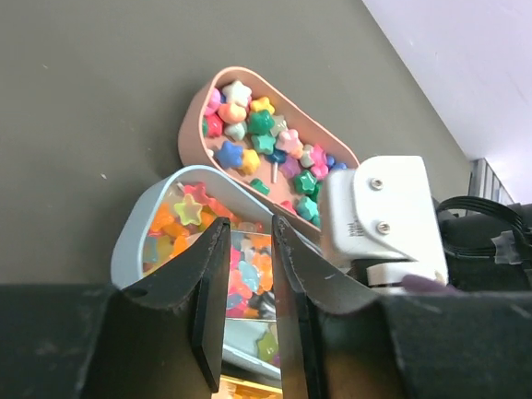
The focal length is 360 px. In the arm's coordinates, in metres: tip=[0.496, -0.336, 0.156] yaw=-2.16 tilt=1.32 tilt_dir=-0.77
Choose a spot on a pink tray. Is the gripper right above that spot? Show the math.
Pink tray: at (194, 145)
Going straight down, the gripper lands at: (154, 259)
Gap right in the image ≈ 0.017 m
Gap up in the image ≈ 0.082 m
Image right, in the arm's axes = (cos(yaw), sin(yaw)) = (cos(-2.16), sin(-2.16)) = (-0.556, -0.831)
Image up, in the arm's axes = (-sin(yaw), cos(yaw)) = (0.831, -0.556)
Move = gap right × image right + gap up × image up = 0.017 × (-0.556, -0.831) + 0.082 × (0.831, -0.556) = (0.059, -0.060) m
Target = tip + move = (0.496, -0.336) + (0.059, -0.060) = (0.555, -0.396) m
Length of the move = √(0.059² + (-0.060)²) = 0.084 m
Lined up (within 0.02 m)? 0.084 ≥ 0.02, so no
